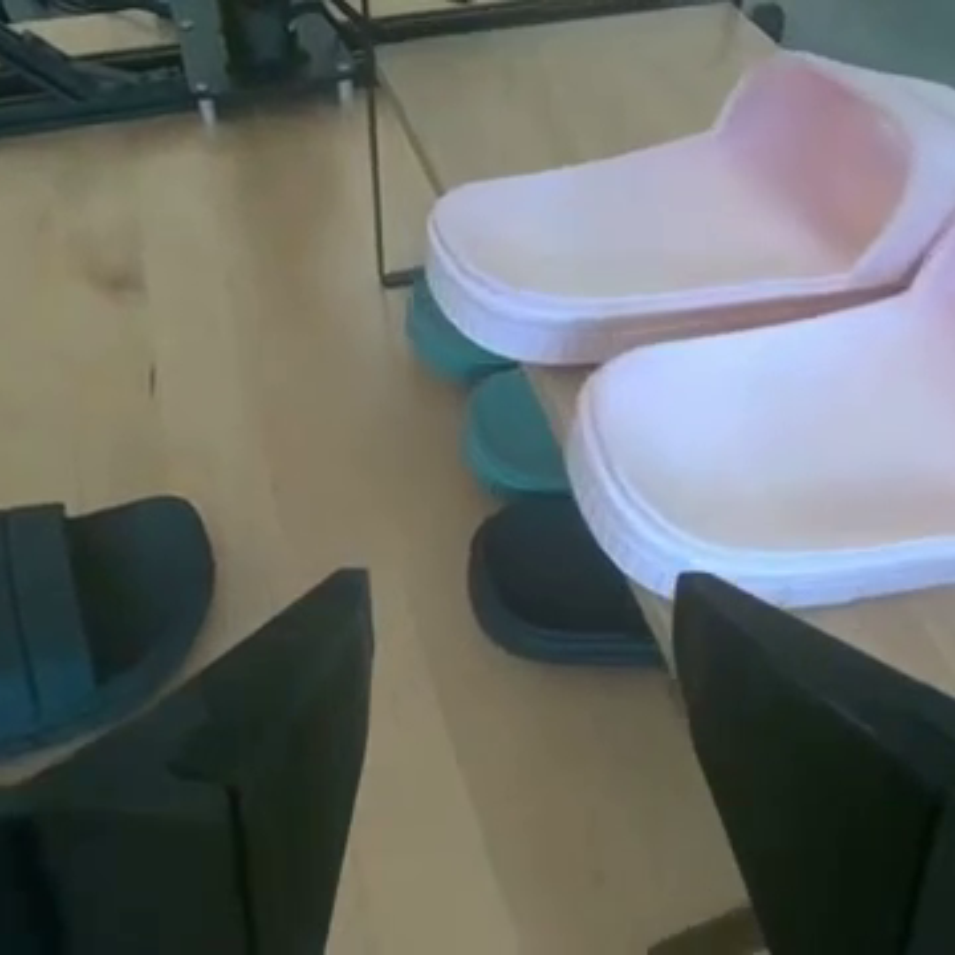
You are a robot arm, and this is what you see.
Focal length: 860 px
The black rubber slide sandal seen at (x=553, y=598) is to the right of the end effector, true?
Yes.
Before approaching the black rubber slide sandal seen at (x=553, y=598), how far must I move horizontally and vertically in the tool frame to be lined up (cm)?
3.3 cm right; 12.1 cm down.
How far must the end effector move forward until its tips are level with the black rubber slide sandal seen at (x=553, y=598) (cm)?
22.5 cm.
